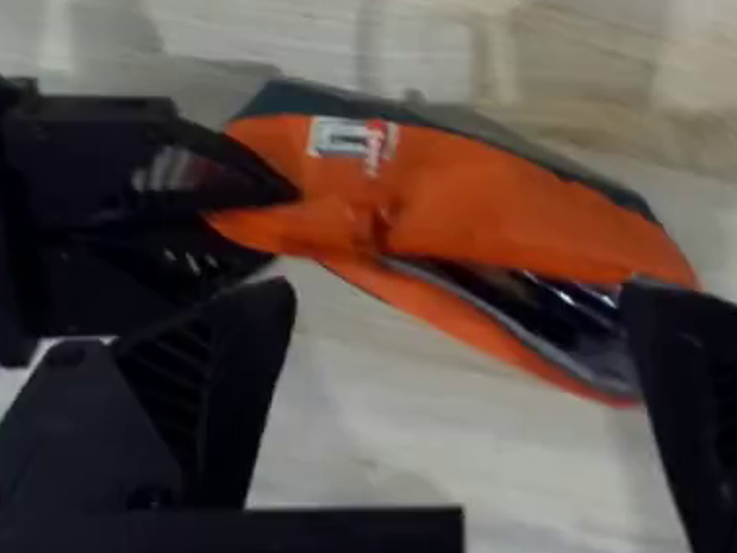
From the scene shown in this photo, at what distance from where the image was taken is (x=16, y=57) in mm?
377

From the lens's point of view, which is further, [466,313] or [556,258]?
[466,313]

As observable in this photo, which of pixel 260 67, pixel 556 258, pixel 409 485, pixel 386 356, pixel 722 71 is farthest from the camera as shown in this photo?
pixel 409 485

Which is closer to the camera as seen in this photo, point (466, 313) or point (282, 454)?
point (466, 313)

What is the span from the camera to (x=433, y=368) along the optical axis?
0.404 m

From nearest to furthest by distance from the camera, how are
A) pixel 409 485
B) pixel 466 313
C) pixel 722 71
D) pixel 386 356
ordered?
1. pixel 466 313
2. pixel 722 71
3. pixel 386 356
4. pixel 409 485

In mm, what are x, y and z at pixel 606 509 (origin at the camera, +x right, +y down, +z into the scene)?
(143, 140, 420)

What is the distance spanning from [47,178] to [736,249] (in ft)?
1.027

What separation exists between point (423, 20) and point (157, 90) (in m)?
0.138

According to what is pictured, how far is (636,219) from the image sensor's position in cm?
30.0

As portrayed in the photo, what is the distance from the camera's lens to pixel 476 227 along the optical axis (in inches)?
10.63

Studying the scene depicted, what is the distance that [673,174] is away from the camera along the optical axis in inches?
13.47

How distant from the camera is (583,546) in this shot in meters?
0.433

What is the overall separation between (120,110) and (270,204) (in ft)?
0.215

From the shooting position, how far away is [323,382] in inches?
16.48

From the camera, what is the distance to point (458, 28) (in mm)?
335

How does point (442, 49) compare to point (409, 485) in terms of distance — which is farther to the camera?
point (409, 485)

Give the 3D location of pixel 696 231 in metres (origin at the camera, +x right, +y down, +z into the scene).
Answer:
(0.168, -0.023, 0.350)

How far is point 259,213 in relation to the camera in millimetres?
296

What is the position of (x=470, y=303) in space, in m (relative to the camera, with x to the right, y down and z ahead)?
(0.042, 0.011, 0.289)

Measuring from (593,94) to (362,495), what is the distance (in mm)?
271

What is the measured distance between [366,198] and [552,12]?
0.131 metres

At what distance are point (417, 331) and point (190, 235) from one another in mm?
149
